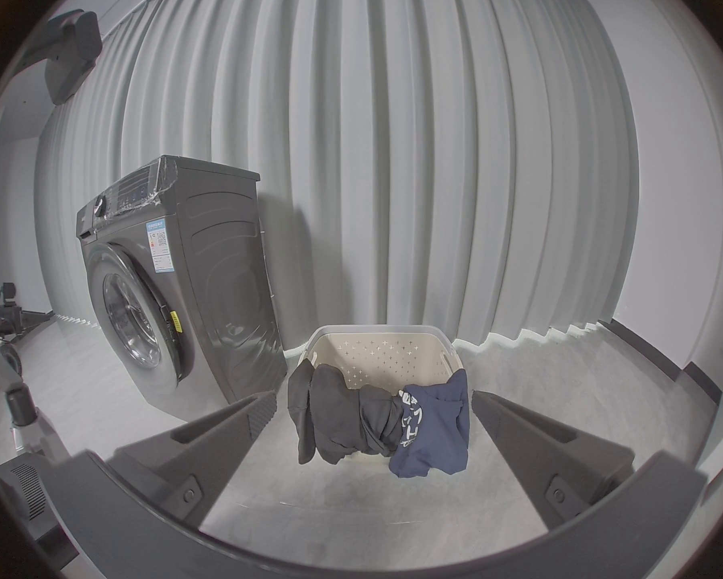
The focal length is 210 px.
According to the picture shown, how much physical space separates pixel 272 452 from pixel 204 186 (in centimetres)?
79.1

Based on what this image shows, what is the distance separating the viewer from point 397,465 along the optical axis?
0.409 metres

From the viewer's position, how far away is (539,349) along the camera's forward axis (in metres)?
0.923

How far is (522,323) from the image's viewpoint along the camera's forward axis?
0.953 meters

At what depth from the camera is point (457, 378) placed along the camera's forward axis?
15.96 inches

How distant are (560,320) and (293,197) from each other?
163.2cm

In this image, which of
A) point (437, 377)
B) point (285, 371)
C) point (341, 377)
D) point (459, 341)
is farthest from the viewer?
point (459, 341)

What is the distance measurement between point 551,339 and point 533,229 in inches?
28.46

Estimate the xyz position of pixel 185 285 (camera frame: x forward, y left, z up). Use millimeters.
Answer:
(373, 378, 9)

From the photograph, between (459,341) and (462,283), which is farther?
(459,341)

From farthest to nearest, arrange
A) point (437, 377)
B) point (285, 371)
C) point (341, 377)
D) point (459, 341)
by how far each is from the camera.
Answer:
point (459, 341) > point (285, 371) > point (437, 377) > point (341, 377)

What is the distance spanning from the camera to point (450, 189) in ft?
2.519

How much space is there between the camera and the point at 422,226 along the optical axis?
0.819 metres

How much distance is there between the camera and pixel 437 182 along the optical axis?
79.5 centimetres

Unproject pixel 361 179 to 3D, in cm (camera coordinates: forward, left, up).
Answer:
(76.3, 0.2, 42.9)

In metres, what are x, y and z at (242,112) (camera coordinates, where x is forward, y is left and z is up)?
(0.674, 0.532, 0.778)

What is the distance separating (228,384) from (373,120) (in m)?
0.991

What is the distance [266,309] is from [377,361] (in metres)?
0.446

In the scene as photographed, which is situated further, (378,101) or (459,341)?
(459,341)

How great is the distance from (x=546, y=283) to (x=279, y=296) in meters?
1.385

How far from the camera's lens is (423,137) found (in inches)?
26.91

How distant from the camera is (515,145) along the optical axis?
0.708 m
